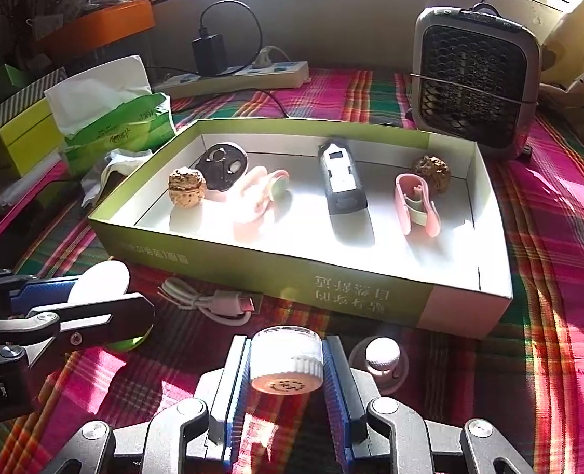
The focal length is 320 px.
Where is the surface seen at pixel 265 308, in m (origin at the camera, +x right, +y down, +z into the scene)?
(-0.014, 0.037, 0.160)

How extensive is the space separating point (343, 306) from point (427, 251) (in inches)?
2.67

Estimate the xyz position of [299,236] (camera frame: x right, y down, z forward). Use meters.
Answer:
(0.004, 0.000, 0.196)

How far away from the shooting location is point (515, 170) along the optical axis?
238 millimetres

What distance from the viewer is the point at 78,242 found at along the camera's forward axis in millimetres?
223

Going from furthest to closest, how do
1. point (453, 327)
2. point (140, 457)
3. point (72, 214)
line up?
point (72, 214), point (453, 327), point (140, 457)

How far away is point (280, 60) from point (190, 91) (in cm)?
16.0

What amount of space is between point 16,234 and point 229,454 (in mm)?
343

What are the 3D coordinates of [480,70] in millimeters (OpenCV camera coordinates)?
(155, -141, 204)

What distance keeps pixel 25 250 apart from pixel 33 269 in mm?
45

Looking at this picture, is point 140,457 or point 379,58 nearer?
point 140,457

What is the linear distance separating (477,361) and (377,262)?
0.08 metres

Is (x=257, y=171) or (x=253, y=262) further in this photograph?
(x=257, y=171)

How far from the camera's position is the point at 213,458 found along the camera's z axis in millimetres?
60

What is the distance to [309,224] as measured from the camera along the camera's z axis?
0.664 ft

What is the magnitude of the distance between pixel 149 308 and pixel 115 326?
1.7cm

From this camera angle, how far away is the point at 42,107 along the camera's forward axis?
1.279 ft

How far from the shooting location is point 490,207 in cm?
15.9

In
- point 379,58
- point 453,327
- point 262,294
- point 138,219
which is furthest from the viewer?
point 379,58

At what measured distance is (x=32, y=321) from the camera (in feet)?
0.25

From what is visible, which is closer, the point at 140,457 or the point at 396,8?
the point at 140,457

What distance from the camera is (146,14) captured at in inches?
19.83

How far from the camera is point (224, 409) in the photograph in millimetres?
74
